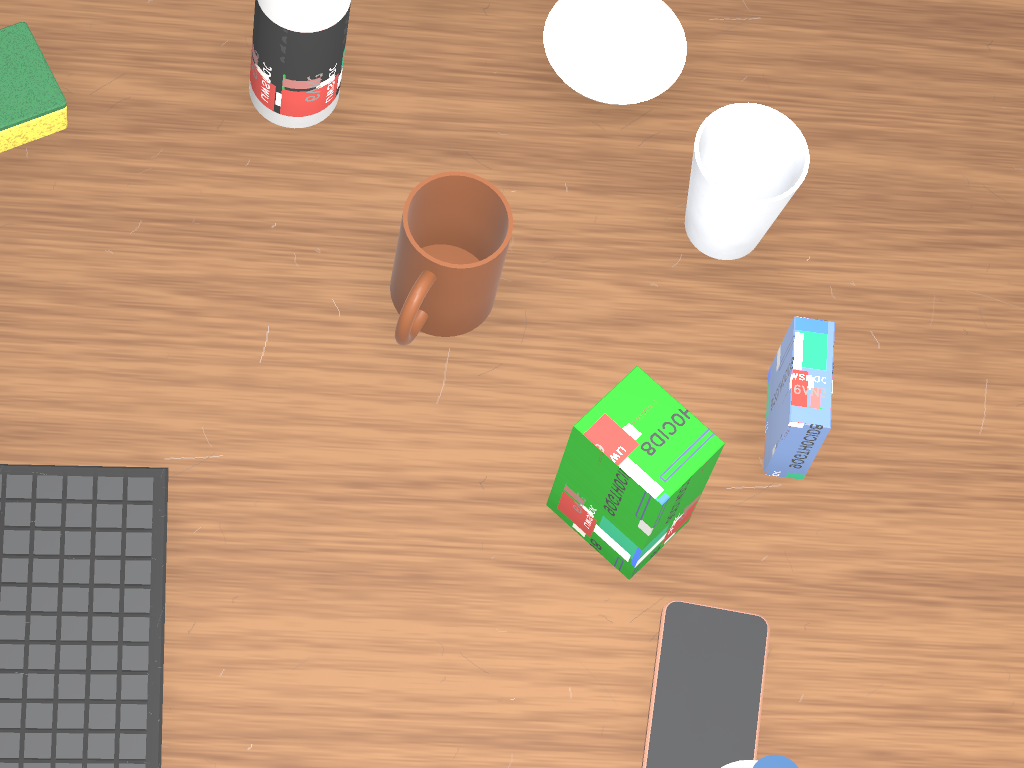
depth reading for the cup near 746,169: 1.87 m
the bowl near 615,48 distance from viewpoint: 1.94 m
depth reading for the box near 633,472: 1.66 m
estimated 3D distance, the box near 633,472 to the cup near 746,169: 0.30 m
